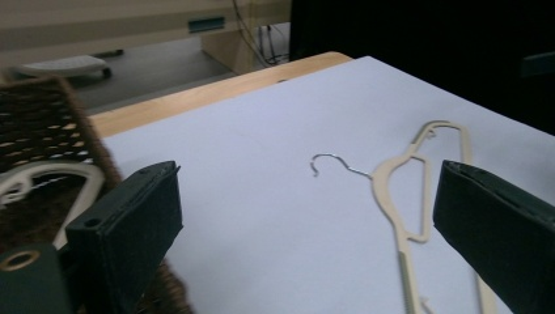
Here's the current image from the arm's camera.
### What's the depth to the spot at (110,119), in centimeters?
Around 44.1 cm.

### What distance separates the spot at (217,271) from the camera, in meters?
It's 0.256 m away.

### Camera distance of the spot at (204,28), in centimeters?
About 148.3 cm.

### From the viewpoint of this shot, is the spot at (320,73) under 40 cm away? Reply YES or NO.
NO.

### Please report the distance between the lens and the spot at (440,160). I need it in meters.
0.410 m.

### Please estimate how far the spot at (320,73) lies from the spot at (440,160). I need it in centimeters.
It comes to 29.4 cm.

